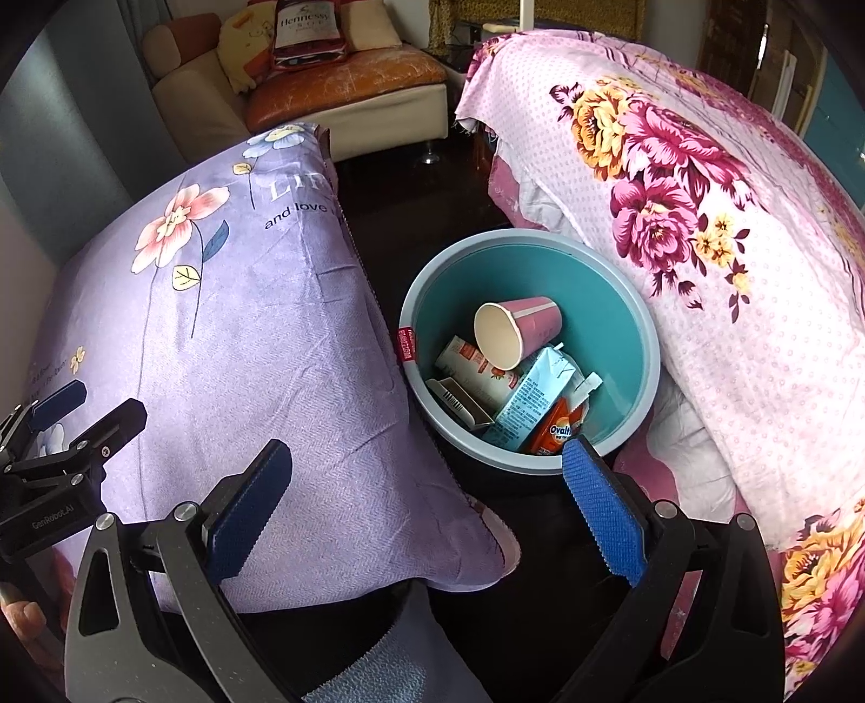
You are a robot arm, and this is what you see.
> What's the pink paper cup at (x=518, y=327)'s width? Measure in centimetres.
6.3 centimetres.
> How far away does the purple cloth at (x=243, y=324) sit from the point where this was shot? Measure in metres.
0.227 metres.
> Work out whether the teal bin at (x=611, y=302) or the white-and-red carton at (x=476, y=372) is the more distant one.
The white-and-red carton.
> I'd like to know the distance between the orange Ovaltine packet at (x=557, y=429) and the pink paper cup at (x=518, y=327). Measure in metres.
0.116 metres.
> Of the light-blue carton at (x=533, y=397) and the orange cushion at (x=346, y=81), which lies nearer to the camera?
The light-blue carton.
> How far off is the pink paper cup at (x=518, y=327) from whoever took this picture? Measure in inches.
12.5 inches.
